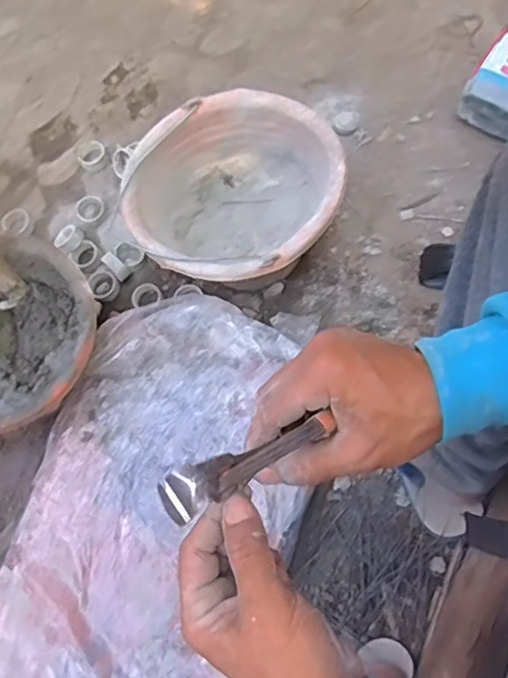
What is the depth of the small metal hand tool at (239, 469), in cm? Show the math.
Opposite edges: (164, 510), (326, 410)
True size across the line of sight ≈ 9.2 cm
Apparent size = √((326 - 164)² + (510 - 410)²) = 190 px
Focal length ≈ 600 px
Depth = focal length · true size / apparent size = 600 · 9.2 / 190 = 29.1 cm
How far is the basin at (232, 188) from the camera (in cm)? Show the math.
Opposite edges: (121, 188), (344, 188)
True size across the line of sight ≈ 28.8 cm
Apparent size = 344 - 121 = 223 px
Depth = focal length · true size / apparent size = 600 · 28.8 / 223 = 77.5 cm
